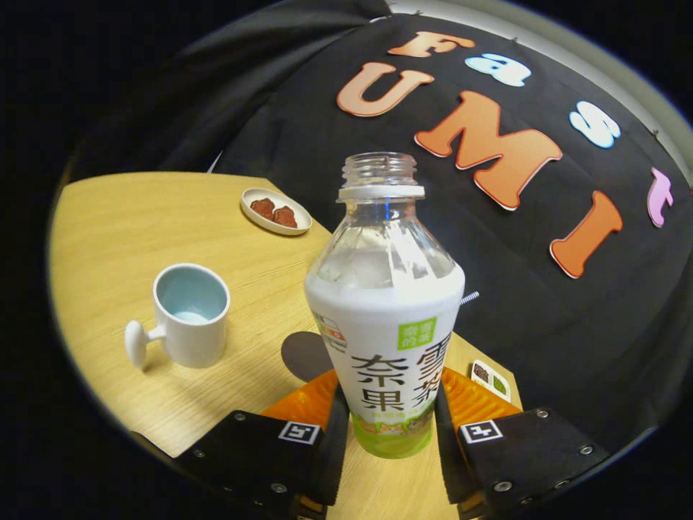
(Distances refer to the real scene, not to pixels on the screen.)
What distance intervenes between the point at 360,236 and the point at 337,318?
3.1 cm

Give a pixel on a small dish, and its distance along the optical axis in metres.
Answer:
(276,211), 0.611 metres

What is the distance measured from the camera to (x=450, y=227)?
20.84 inches

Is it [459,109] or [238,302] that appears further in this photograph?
[459,109]

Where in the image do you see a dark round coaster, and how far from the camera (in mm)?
[303,355], 311 mm

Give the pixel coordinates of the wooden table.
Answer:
(112, 217)

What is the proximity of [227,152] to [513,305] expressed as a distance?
123.6 cm

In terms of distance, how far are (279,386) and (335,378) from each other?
0.594ft

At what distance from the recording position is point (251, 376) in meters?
0.247

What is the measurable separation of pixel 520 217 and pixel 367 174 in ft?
1.788

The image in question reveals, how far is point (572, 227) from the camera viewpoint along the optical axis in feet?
1.237

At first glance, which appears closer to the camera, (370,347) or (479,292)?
(370,347)

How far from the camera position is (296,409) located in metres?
0.091

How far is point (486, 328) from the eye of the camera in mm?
531

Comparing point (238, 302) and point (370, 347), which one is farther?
point (238, 302)

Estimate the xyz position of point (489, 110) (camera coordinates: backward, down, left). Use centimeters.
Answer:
(-40.9, -46.4, -34.0)

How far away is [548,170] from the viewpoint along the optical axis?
1.242ft

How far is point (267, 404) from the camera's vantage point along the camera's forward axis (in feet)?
0.729

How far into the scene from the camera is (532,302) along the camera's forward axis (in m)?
0.458

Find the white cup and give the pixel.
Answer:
(188, 314)

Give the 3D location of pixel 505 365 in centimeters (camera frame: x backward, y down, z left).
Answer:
(-51.5, 36.1, -45.5)
